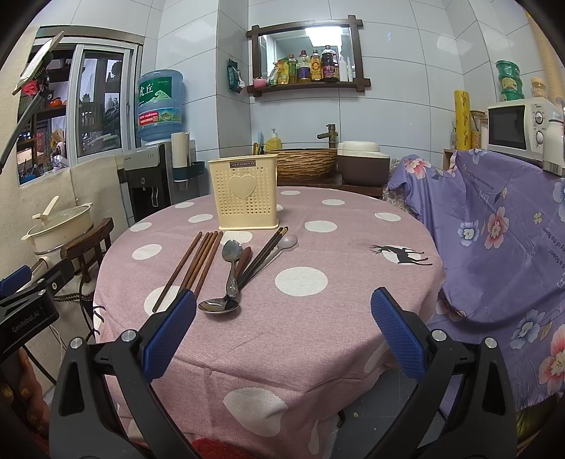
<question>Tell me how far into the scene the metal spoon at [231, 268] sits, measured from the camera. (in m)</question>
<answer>0.303 m.</answer>
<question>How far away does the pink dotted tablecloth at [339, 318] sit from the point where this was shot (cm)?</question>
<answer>21.8 cm.</answer>
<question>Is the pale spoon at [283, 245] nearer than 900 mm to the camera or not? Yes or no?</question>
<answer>Yes.</answer>
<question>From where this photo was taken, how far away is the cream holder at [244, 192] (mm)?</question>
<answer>436 mm.</answer>
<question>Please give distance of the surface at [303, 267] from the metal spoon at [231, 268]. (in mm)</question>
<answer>106 mm.</answer>
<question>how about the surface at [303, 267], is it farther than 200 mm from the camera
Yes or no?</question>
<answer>Yes.</answer>
